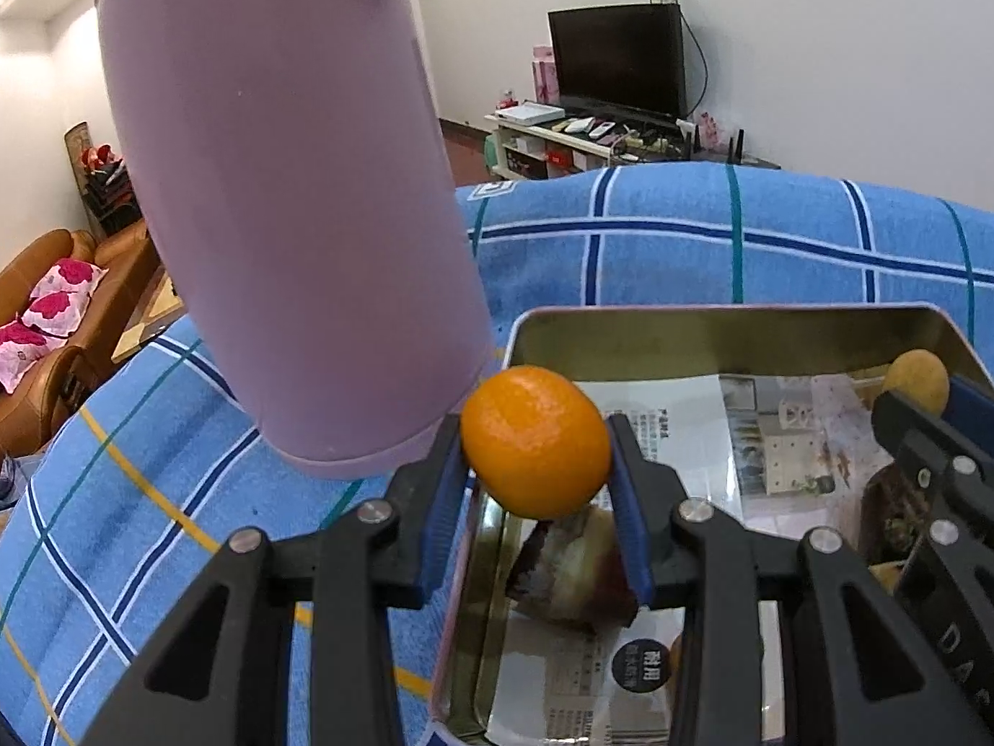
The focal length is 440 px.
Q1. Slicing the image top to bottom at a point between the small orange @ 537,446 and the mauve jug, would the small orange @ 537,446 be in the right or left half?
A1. right

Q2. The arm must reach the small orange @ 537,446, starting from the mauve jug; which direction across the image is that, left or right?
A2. right

